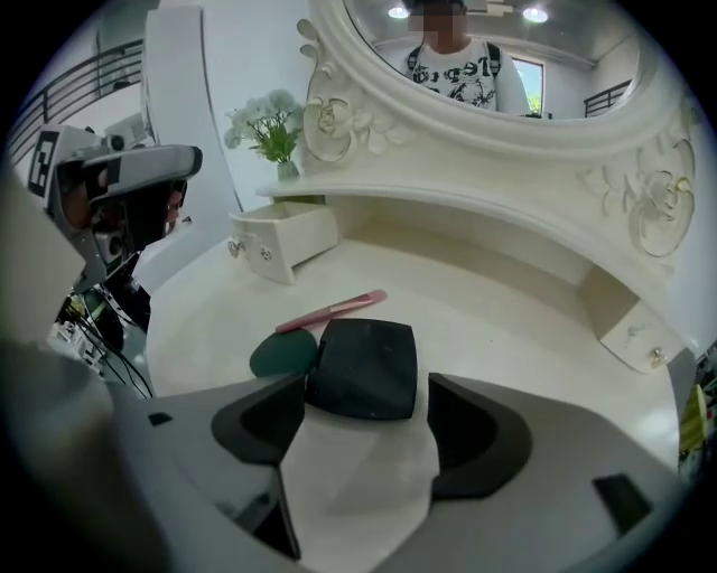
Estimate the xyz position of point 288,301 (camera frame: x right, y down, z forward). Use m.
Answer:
(-0.078, 0.013, 0.175)

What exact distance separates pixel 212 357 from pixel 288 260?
129 mm

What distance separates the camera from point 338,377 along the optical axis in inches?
3.85

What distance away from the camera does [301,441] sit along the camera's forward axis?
8.5 cm

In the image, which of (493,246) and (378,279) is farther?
(493,246)

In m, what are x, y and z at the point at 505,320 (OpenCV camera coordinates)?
(0.143, 0.031, 0.135)

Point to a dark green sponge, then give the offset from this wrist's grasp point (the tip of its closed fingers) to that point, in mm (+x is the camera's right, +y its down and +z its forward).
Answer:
[282,354], offset (-55, -1, 18)

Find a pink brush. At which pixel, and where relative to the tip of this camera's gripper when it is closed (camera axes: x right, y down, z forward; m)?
(333, 311), offset (-0.018, -0.032, 0.047)

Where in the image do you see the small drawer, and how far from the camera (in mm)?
(285, 237), 168 mm

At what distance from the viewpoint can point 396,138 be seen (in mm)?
199

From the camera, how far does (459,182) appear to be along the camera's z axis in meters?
0.194

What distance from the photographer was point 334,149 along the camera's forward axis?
0.258 meters

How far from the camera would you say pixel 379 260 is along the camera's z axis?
216mm

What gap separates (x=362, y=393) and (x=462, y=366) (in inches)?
3.14

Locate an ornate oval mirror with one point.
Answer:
(493,57)

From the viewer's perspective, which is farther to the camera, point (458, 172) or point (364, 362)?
point (458, 172)

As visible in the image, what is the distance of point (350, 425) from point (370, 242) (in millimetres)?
226

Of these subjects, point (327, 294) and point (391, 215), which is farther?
point (391, 215)

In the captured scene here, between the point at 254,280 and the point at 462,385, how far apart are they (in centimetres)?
24.3

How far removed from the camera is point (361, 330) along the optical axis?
0.121m

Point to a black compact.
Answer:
(365, 368)

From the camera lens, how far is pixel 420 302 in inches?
6.33
